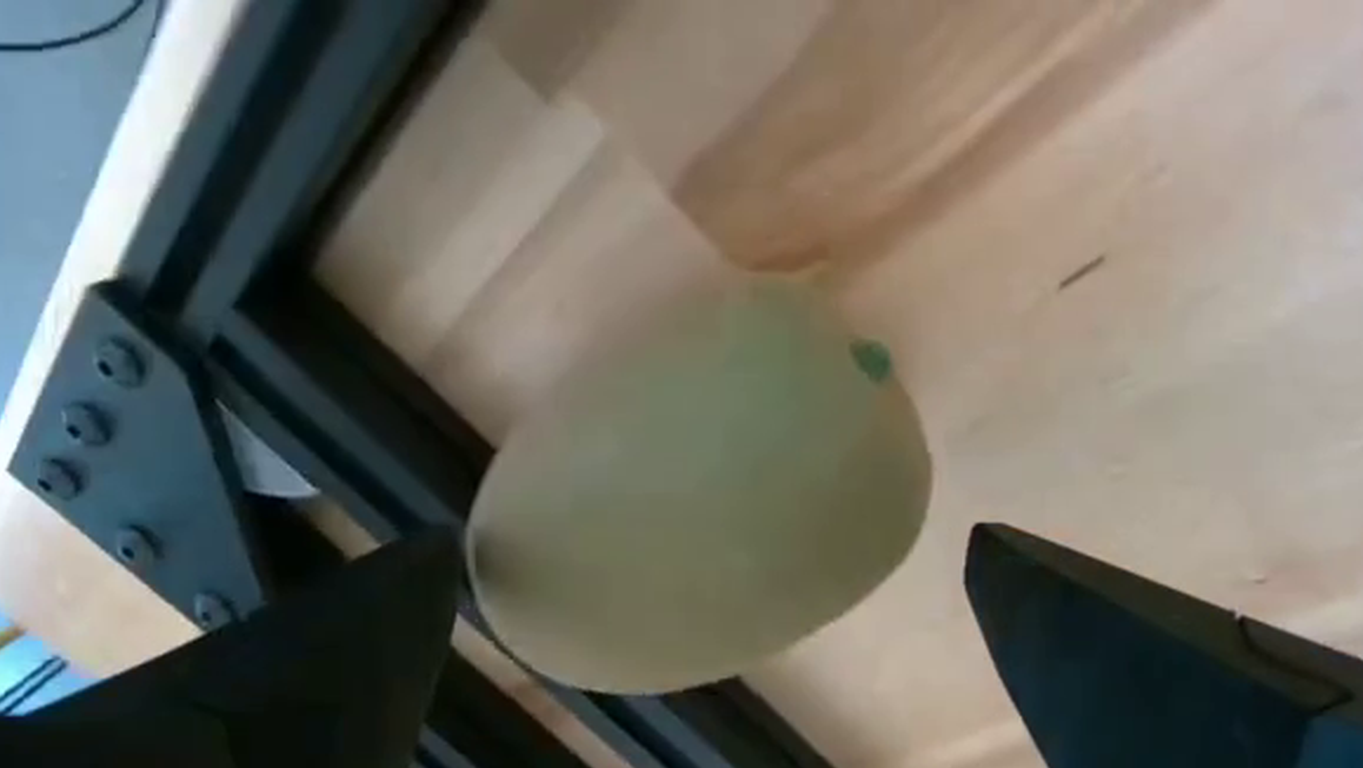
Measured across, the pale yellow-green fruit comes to 6.5 cm.
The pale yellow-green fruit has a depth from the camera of 9.6 cm.
